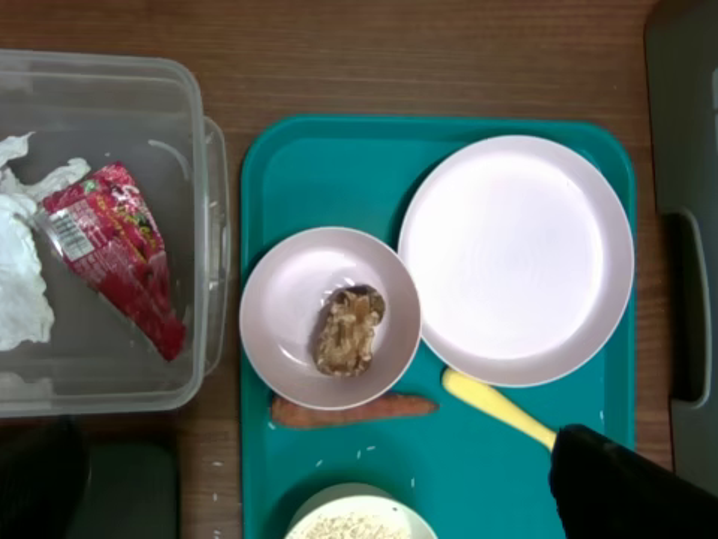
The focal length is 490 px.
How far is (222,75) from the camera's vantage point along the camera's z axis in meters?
0.35

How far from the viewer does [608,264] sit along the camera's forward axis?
39.7cm

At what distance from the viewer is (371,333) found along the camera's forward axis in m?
0.35

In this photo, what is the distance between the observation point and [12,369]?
0.32 meters

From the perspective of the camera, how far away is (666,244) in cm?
41.9

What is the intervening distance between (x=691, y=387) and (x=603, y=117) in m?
0.23

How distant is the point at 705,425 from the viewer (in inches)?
15.36

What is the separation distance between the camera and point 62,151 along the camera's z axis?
32.2cm

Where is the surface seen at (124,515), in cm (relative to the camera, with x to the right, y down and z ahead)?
(-16.7, 17.5, 33.2)

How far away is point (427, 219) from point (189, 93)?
192 mm

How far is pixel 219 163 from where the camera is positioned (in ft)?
1.13

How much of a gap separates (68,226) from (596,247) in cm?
39.1

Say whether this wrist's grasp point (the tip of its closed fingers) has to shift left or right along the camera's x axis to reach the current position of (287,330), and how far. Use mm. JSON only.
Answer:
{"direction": "left", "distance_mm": 43}

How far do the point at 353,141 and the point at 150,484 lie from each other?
291mm

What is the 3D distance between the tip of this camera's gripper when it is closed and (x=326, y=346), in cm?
24.8

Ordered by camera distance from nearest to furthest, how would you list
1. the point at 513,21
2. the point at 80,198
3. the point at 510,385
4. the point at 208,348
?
the point at 80,198 < the point at 208,348 < the point at 510,385 < the point at 513,21

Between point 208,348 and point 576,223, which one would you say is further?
point 576,223

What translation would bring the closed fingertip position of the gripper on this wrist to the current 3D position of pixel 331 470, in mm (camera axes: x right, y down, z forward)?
(-13, 117, 269)

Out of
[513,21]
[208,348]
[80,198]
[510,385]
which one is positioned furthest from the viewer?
[513,21]

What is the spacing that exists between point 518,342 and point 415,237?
11.8cm

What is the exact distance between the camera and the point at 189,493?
348 mm

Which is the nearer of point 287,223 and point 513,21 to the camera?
point 287,223

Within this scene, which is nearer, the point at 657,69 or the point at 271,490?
the point at 271,490

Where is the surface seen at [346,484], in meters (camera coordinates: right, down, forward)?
(-0.010, 0.160, 0.361)

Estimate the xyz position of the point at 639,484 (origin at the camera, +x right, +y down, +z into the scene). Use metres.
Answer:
(0.041, 0.032, 0.074)

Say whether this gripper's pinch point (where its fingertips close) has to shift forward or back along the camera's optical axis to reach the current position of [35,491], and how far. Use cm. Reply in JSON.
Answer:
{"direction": "back", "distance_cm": 2.1}

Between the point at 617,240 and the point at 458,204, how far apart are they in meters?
0.13
